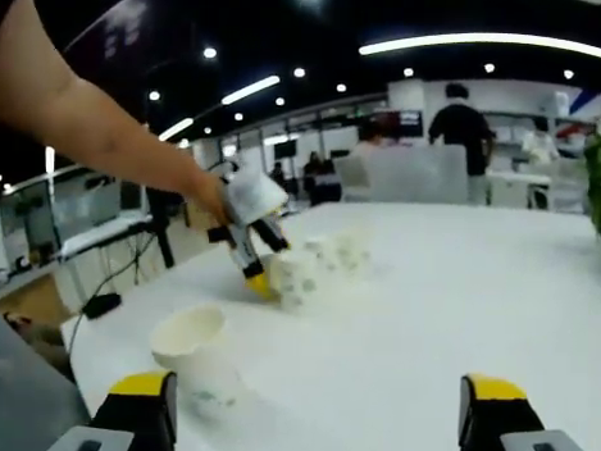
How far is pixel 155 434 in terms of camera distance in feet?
0.183

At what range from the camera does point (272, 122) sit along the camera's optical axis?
547.9cm

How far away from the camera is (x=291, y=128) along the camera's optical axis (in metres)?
5.577

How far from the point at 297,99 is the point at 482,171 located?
4.326m

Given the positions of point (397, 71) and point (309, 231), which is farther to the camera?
point (397, 71)

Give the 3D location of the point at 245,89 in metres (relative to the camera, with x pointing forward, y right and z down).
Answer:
(4.304, -0.978, -2.424)

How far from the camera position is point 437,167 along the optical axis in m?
1.018

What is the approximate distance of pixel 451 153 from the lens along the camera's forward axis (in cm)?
97.5

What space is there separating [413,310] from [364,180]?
2195 mm

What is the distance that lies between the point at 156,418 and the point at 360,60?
4.958 metres

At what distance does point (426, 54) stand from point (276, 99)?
313.0 centimetres

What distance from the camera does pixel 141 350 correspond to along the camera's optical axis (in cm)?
31.4

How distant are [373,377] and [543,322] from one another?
0.245 m

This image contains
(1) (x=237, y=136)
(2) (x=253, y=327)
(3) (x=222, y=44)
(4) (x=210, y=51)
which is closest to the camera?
(2) (x=253, y=327)

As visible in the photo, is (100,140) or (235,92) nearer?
(100,140)

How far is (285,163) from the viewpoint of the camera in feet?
18.791

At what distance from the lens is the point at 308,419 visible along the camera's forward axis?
0.189 meters

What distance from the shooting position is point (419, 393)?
0.193 m

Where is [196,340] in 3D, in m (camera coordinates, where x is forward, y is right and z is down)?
(0.219, -0.096, 0.102)

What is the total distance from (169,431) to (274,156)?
5.286m

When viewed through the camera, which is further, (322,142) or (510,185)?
(322,142)

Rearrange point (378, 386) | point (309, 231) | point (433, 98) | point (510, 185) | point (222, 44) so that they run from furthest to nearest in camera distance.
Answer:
point (433, 98), point (222, 44), point (510, 185), point (309, 231), point (378, 386)

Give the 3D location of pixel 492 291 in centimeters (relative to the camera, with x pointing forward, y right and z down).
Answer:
(33.1, 29.3, 9.3)
